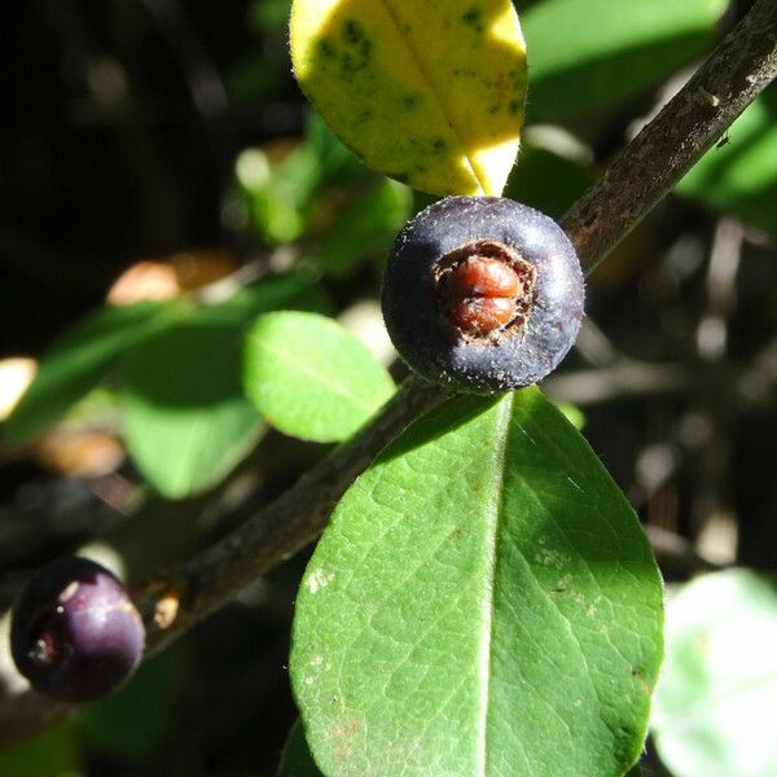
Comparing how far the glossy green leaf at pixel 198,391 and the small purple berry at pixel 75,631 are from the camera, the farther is the glossy green leaf.
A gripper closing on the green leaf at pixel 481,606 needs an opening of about 1.6 centimetres.
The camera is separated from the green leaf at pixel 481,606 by 7.3 centimetres.
